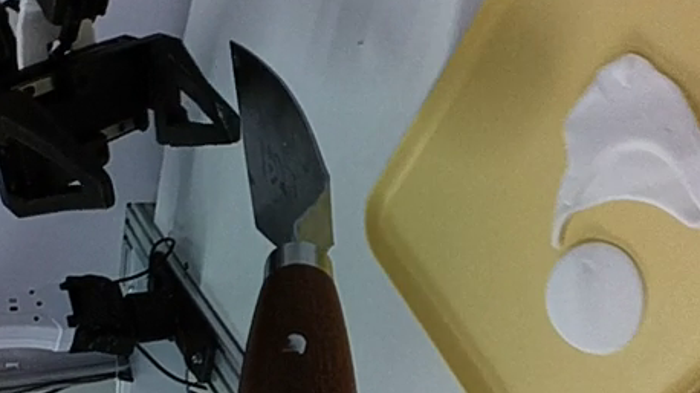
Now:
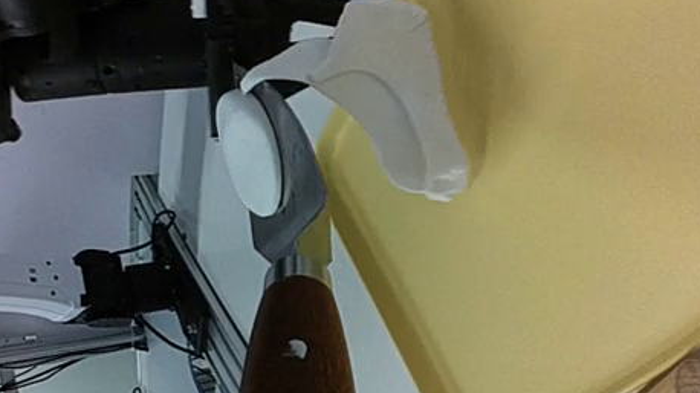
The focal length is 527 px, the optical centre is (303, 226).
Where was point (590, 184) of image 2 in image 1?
[644, 217]
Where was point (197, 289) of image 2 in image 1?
[202, 318]
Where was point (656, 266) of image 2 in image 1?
out of view
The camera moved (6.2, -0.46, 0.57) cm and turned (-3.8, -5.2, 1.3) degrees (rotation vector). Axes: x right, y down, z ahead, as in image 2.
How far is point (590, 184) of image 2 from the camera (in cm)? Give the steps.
Same point in image 1: (644, 217)
Lens distortion: too large to triangulate
Depth by eye ≈ 18.8 cm
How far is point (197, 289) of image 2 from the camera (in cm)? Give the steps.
Same point in image 1: (202, 318)
Lens distortion: small
Corrected for the turn = (202, 318) rotated by (3.8, 5.2, -1.3) degrees = (253, 283)
Shift in x = 253 - 197 = 56 px
Pixels from centre = 253 - 303 = -50 px
Depth = (focal length · move right - pixels from centre · move ahead) / shift = (527 · 6.2 - (-50) · 0.57) / 56 = (3267.4 - (-28.5)) / 56 = 3295.9 / 56 = 58.9 cm
